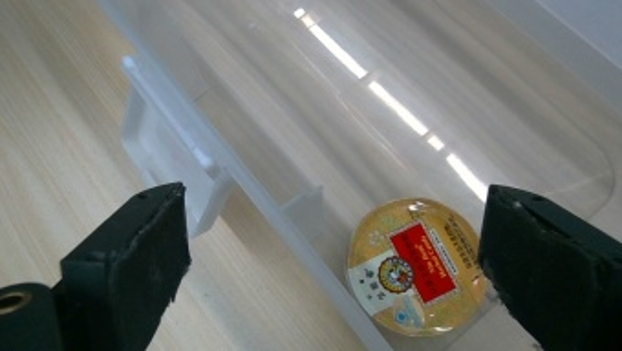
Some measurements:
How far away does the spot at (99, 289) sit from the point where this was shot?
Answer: 62 mm
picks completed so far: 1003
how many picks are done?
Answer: 1003 picks
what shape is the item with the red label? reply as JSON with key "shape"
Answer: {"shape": "round"}
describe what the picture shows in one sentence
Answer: A round gold item with a red label sits in a clear plastic container on a light wood-grain surface, with black gripper fingers at the left and right edges.
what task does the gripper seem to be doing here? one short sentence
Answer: It seems to be picking up or placing an item in a clear plastic container.
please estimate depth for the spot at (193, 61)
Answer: 274 mm
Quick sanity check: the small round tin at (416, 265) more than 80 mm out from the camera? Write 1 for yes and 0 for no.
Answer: 1
